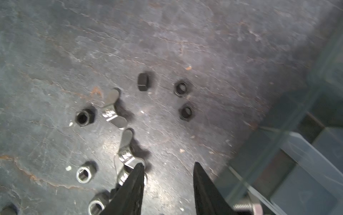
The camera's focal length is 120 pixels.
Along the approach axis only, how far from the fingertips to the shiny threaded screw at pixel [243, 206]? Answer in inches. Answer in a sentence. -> The gripper's remaining advance to be level with the shiny threaded screw at pixel [243, 206] is 0.6in.
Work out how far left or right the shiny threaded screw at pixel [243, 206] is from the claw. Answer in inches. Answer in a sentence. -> The sideways correction needed to align the end effector with the shiny threaded screw at pixel [243, 206] is 3.7in right.
